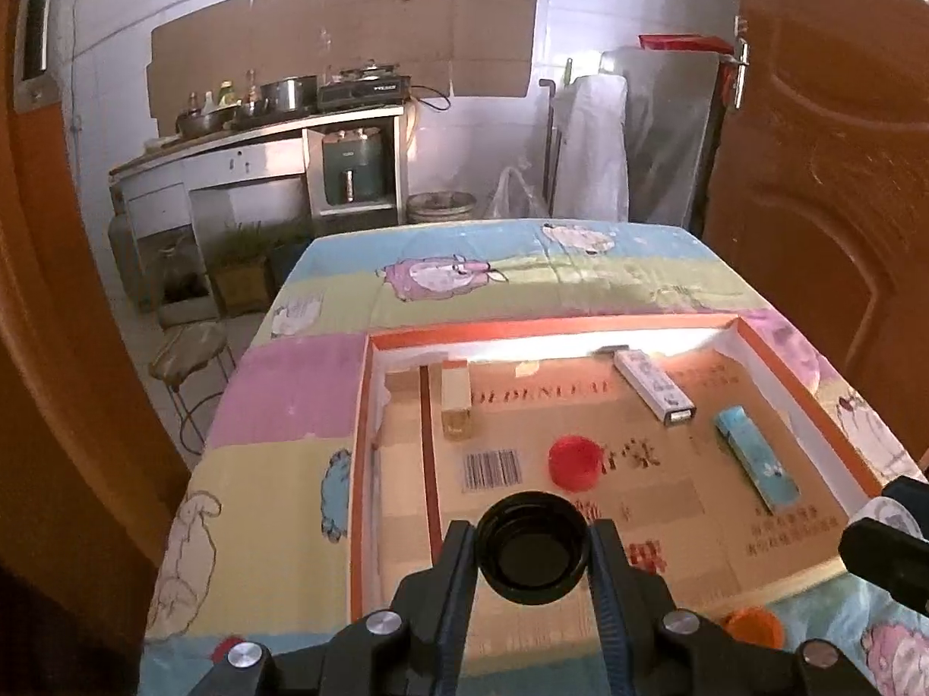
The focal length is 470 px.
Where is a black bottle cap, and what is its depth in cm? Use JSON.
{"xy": [534, 554], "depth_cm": 11.8}
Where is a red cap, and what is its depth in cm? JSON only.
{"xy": [574, 461], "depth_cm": 25.3}
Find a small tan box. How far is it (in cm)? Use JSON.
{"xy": [457, 401], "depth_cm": 27.7}
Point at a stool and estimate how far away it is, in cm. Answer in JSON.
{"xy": [190, 354], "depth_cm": 96.4}
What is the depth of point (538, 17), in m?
1.458
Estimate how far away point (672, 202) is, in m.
1.354
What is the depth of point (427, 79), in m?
1.558
